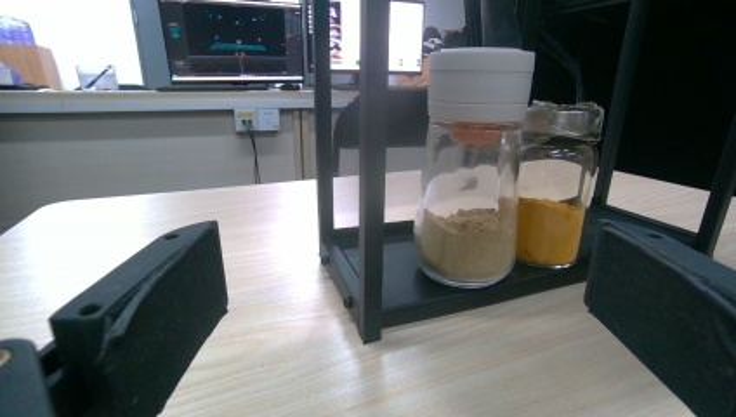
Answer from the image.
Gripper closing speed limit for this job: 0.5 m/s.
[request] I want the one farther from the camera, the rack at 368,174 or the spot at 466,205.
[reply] the spot at 466,205
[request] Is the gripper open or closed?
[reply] The gripper is open.
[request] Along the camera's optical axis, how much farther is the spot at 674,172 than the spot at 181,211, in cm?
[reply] 81.2 centimeters
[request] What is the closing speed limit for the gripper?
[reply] 0.5 m/s
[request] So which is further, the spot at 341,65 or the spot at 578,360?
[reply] the spot at 341,65
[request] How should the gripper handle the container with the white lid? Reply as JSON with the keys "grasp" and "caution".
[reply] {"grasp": "Hold the clear body gently from both sides and keep it upright", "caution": "Avoid hitting the rack posts or the container beside it"}
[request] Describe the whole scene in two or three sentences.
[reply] A black rack stands on a light wood-grain table and holds two clear containers of powder, one brownish and one yellow-orange. Behind it are a partition with a power socket and some lit computer screens. Two dark gripper fingers reach in from the lower left and right.
